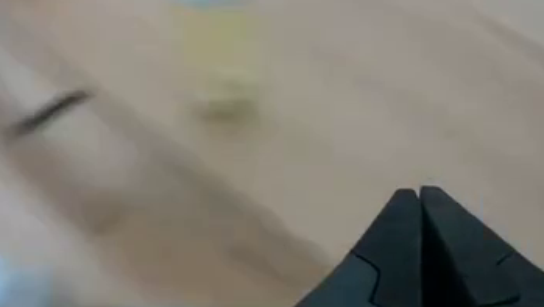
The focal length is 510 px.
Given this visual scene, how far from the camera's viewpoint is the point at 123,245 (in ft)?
1.127

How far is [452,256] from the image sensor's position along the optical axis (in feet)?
0.231

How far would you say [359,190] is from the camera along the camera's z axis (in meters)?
0.186

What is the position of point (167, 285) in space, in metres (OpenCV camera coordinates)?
(-0.060, 0.079, 0.326)

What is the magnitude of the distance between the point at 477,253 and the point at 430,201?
0.077 feet

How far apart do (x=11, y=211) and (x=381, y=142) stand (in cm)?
26.8

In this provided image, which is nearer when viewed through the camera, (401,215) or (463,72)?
(401,215)

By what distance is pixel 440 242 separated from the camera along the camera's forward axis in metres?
0.076

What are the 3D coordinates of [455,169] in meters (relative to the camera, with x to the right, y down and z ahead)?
(0.071, 0.006, 0.188)

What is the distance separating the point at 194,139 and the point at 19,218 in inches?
8.15

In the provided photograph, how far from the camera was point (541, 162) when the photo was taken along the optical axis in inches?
7.34

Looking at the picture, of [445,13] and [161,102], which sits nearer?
[161,102]

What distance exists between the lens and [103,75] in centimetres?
22.6

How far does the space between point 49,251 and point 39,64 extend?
170 millimetres

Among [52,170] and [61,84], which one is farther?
[61,84]

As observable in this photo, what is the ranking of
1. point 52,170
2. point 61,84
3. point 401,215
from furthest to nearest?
1. point 61,84
2. point 52,170
3. point 401,215

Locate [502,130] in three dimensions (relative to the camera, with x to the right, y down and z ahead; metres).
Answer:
(0.096, -0.009, 0.197)

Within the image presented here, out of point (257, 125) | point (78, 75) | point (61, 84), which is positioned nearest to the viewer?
point (257, 125)

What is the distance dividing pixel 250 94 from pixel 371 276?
0.488ft

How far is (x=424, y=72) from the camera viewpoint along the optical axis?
218 millimetres

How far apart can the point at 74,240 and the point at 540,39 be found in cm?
30.0

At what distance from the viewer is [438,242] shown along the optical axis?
0.077 metres

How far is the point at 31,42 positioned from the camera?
23.9cm
